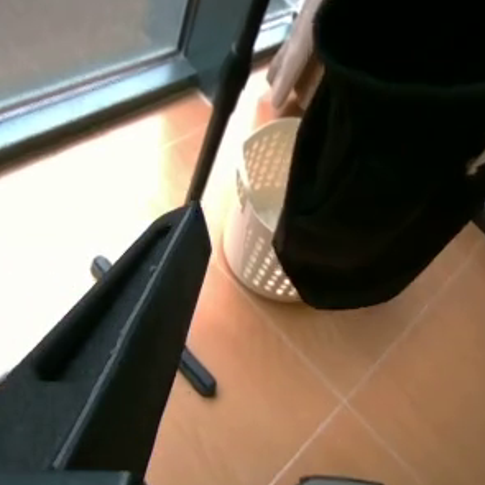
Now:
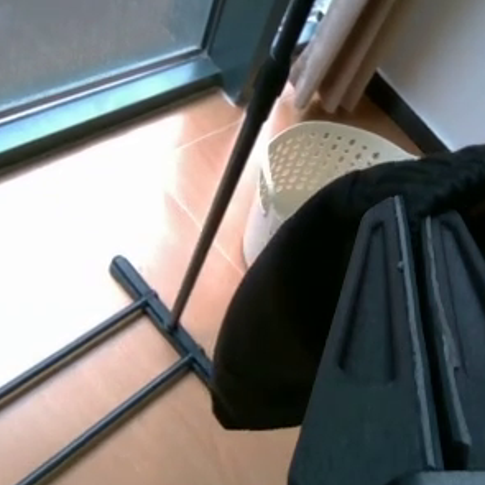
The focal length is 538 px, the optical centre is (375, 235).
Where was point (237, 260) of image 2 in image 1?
[218, 257]
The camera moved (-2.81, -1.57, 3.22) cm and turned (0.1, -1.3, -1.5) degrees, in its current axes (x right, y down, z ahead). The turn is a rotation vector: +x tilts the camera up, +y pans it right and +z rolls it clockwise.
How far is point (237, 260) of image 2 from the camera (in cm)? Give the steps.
Match in image 1: (218, 257)
Lens distortion: small
With the camera's turn undone = (218, 257) rotated by (-0.1, 1.3, 1.5) degrees = (231, 254)
Shift in x = 231 − 237 = -6 px, too small to triangulate
Estimated depth ≈ 144.0 cm
